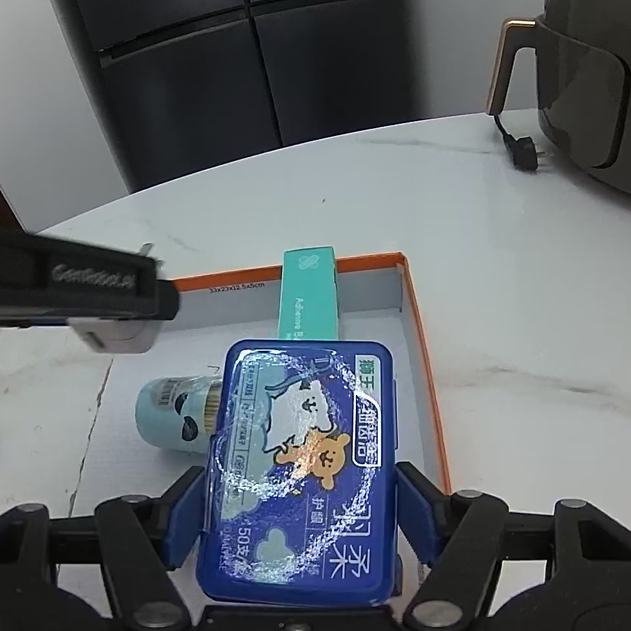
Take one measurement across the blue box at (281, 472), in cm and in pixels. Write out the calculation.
True size ≈ 5.1 cm
Edge pixels: (208, 472), (394, 474)
Size in pixels = √((394 - 208)² + (474 - 472)²) = 186 px
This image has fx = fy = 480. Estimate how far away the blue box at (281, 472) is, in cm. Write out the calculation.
Depth = focal length · true size / size in pixels = 480 · 5.1 / 186 = 13.2 cm
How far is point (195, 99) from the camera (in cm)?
112.0
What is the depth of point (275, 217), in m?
0.445
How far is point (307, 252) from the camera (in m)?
0.284
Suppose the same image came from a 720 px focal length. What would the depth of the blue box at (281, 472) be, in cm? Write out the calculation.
Depth = focal length · true size / size in pixels = 720 · 5.1 / 186 = 19.7 cm
